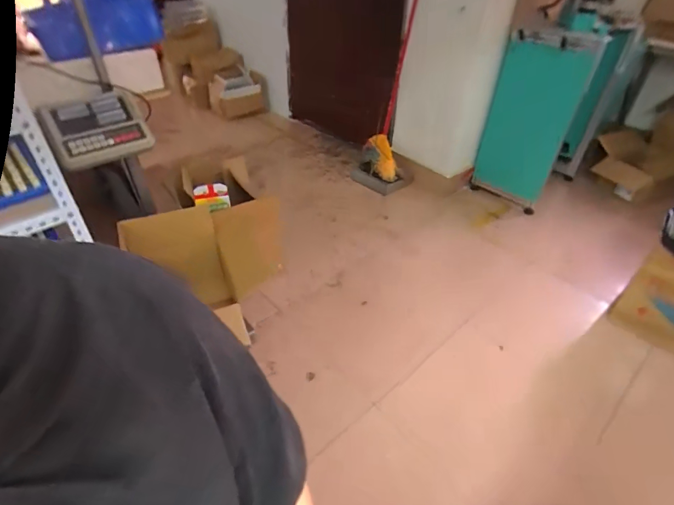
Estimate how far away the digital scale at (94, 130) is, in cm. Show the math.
Edge pixels: (48, 142), (143, 116)
Physical size ≈ 26.3 cm
Size in pixels = sqrt((143 - 48)^2 + (142 - 116)^2) = 98 px
Focal length ≈ 390 px
Depth = focal length * physical size / size in pixels = 390 * 26.3 / 98 = 104.7 cm
